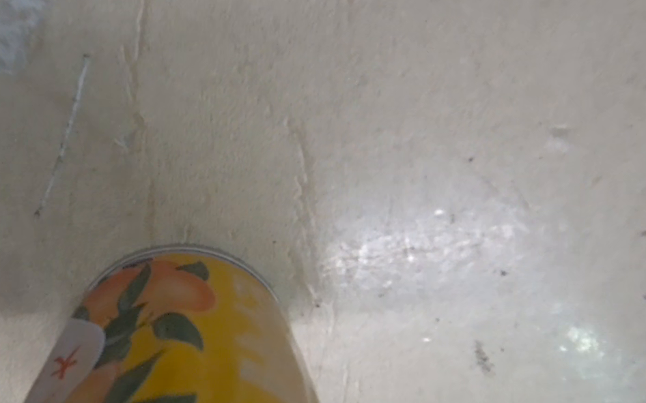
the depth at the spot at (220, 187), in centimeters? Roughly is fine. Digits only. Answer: 11
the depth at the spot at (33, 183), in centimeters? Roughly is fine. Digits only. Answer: 10
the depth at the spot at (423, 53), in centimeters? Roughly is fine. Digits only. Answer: 12
